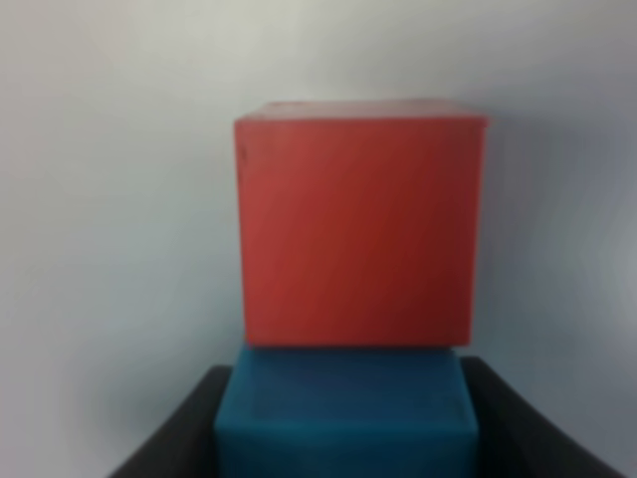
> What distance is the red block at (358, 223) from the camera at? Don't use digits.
One hundred thirteen millimetres.
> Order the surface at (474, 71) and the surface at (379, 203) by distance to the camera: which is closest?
The surface at (379, 203).
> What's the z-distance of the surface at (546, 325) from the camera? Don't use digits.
One hundred fifty-five millimetres.
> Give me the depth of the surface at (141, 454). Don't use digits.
One hundred three millimetres.
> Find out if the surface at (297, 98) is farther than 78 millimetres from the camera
Yes.
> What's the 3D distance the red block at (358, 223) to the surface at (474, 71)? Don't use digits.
Fifty-five millimetres.
